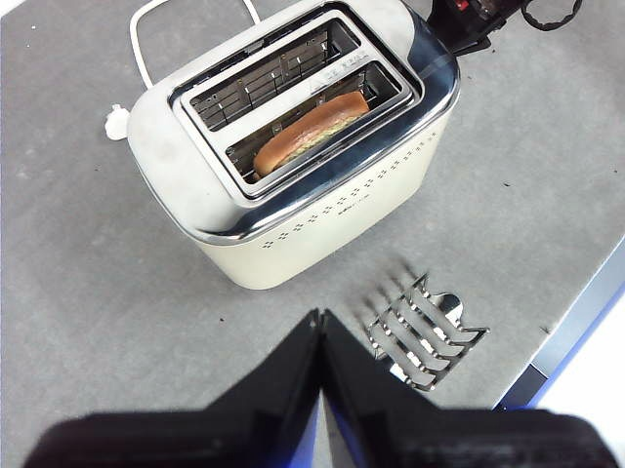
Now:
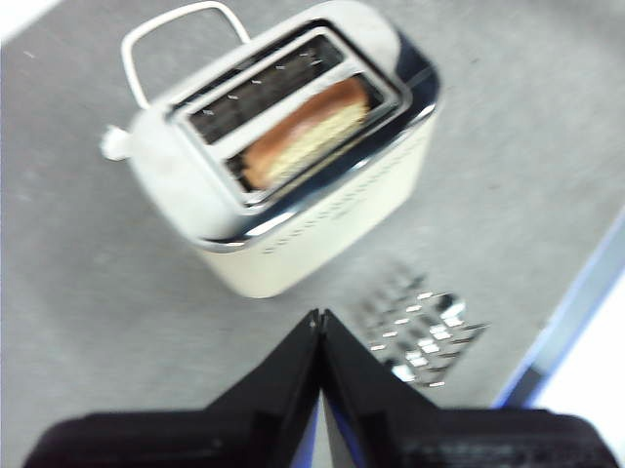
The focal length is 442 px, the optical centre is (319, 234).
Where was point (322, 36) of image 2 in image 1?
[337, 20]
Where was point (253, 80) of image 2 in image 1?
[261, 63]
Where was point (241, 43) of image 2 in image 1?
[251, 24]
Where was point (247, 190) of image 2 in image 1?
[249, 181]
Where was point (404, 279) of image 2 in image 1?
[407, 276]
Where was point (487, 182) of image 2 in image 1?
[499, 180]
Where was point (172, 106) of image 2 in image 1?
[176, 88]
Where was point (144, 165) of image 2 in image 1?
[143, 149]
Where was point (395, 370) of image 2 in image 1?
[394, 368]
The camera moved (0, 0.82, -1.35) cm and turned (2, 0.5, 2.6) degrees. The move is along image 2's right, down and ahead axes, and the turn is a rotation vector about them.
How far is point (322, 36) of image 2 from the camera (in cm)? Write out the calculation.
Match in image 1: (337, 20)
Lens distortion: small
With the camera's turn undone = (337, 20) rotated by (-2, -0.5, -2.6) degrees = (324, 38)
Parallax in x = 324 − 322 = 2 px, too small to triangulate
Estimated depth ≈ 39.0 cm
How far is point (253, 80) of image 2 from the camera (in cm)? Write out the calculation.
Match in image 1: (261, 63)
Lens distortion: small
With the camera's turn undone = (261, 63) rotated by (-2, -0.5, -2.6) degrees = (251, 83)
Parallax in y = 83 − 80 = 3 px, too small to triangulate
Estimated depth ≈ 38.4 cm
